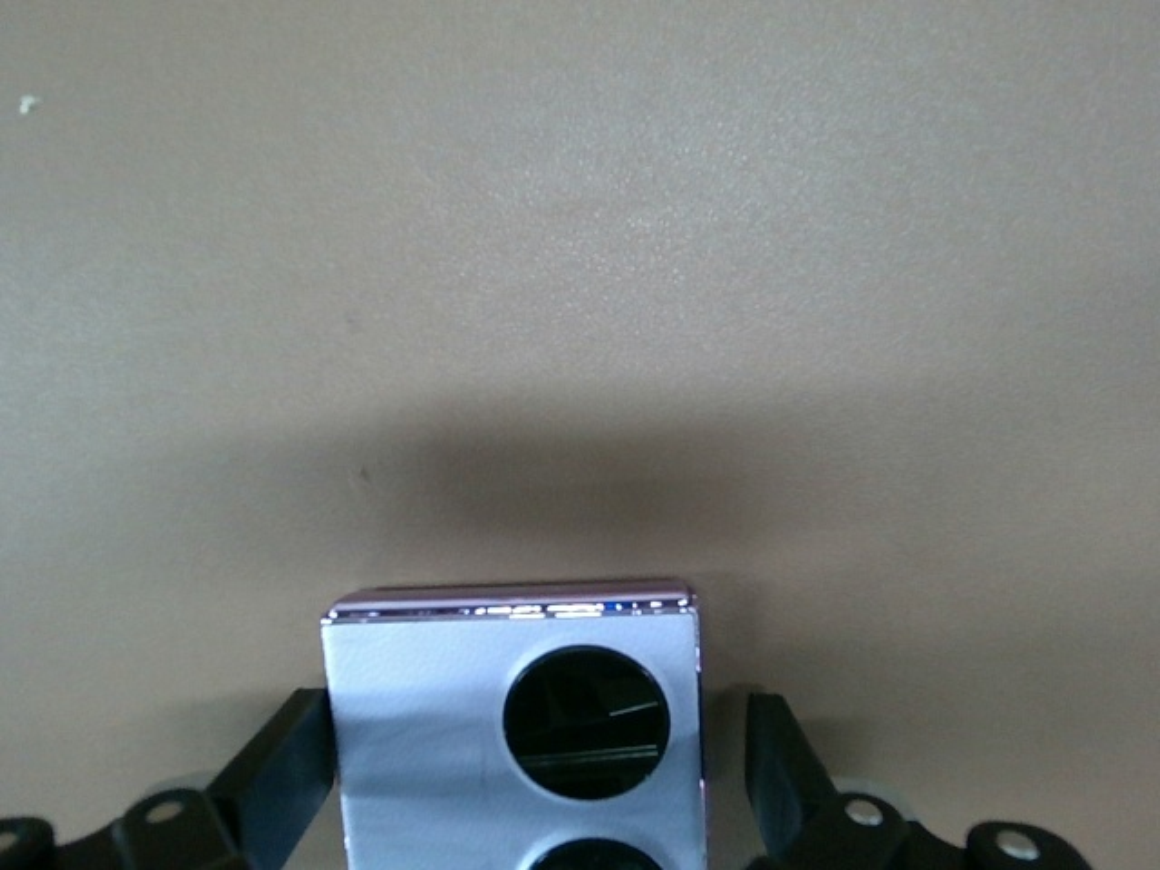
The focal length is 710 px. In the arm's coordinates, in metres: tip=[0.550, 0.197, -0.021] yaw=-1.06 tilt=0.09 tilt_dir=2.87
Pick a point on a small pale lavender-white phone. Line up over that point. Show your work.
Small pale lavender-white phone: at (512, 715)
Going straight down, the gripper lands at: (541, 708)
Gap right in the image ≈ -0.001 m
Gap up in the image ≈ 0.014 m
Image right, in the arm's axes = (cos(yaw), sin(yaw)) = (cos(-1.06), sin(-1.06)) = (0.489, -0.872)
Image up, in the arm's axes = (-sin(yaw), cos(yaw)) = (0.872, 0.489)
Move = gap right × image right + gap up × image up = -0.001 × (0.489, -0.872) + 0.014 × (0.872, 0.489) = (0.012, 0.008) m
Goal = tip + move = (0.550, 0.197) + (0.012, 0.008) = (0.562, 0.205) m
Distance to move = √(0.012² + 0.008²) = 0.014 m
Lined up before moving (within 0.02 m)? 0.014 < 0.02, so yes
